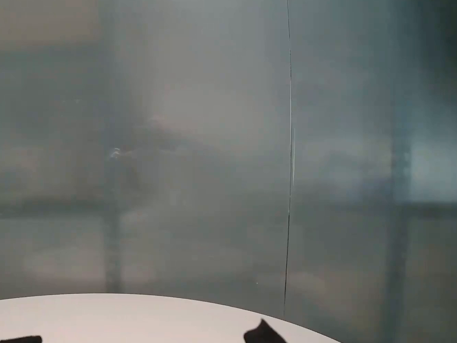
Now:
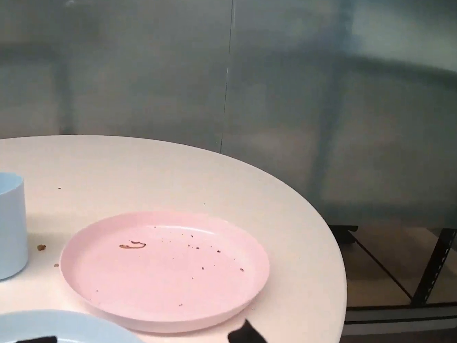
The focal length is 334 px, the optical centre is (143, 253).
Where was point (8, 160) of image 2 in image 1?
[50, 328]
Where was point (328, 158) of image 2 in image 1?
[398, 309]
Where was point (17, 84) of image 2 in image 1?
[62, 235]
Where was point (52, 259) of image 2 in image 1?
out of view
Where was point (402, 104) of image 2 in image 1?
out of view
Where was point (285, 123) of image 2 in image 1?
[349, 275]
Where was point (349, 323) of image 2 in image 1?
out of view
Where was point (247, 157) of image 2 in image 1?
[310, 313]
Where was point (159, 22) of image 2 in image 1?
[213, 178]
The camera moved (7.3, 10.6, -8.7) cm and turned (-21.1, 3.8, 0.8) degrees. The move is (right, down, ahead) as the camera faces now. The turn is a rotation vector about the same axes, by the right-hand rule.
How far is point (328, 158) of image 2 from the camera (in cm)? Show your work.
Match in image 1: (398, 309)
Lens distortion: too large to triangulate
Estimated depth ≈ 91.8 cm
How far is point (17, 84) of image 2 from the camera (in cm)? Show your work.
Match in image 1: (62, 235)
Lens distortion: too large to triangulate
Estimated depth ≈ 85.9 cm
